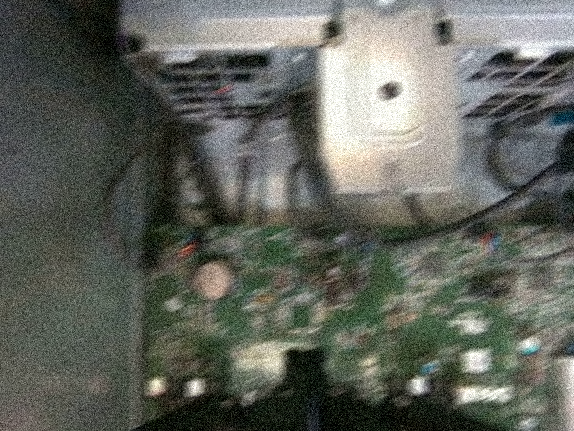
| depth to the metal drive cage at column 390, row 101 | 13.2cm |
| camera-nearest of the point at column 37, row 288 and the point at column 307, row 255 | the point at column 37, row 288 |
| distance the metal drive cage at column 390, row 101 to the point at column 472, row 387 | 14.8cm |
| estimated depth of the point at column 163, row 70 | 15.6cm |
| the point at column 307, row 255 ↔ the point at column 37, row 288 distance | 12.9cm |
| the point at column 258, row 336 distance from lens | 20.9cm |
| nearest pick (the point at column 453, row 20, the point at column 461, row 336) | the point at column 453, row 20 |
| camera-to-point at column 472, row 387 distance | 18.6cm |
